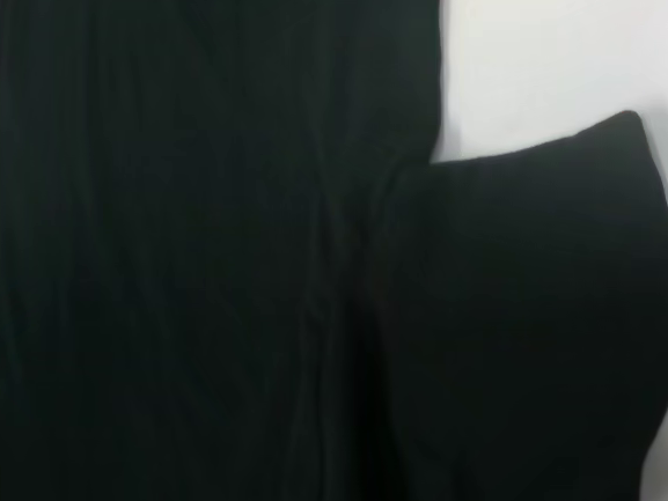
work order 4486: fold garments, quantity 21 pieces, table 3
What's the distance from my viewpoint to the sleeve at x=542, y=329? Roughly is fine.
22 centimeters
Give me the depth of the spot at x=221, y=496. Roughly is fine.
28 centimeters
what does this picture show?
it's a close-up of a dark piece of clothing, with what looks like a short sleeve on the right, lying on a pale surface.
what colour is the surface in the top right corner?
white or very light grey
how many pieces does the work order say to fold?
it says to fold 21 pieces.
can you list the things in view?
just a dark garment and the pale surface under it.
